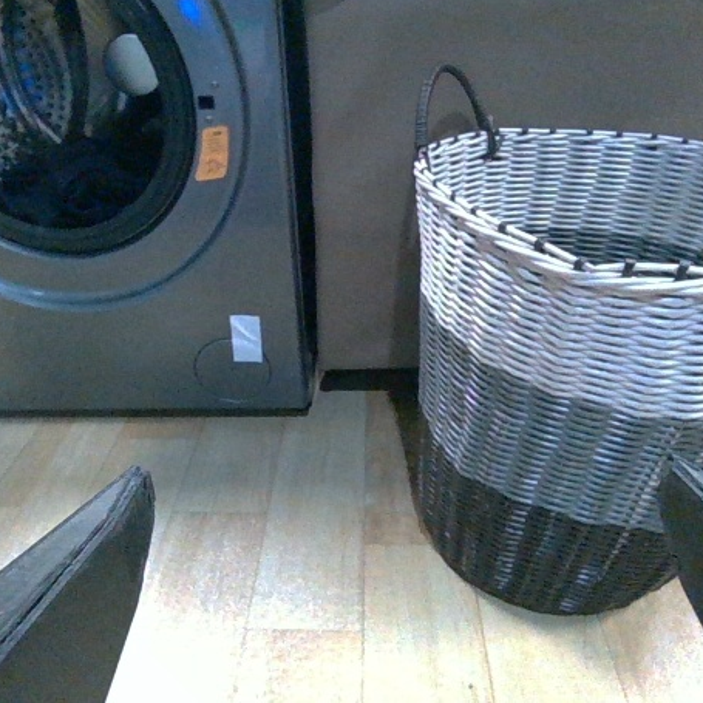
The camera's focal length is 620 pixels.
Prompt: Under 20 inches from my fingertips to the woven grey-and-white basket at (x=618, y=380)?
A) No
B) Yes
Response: B) Yes

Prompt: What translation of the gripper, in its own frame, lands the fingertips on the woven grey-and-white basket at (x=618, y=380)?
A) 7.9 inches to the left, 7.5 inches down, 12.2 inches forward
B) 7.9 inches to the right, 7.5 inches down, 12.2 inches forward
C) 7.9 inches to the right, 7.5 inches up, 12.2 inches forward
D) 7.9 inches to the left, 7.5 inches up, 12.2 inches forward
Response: B) 7.9 inches to the right, 7.5 inches down, 12.2 inches forward

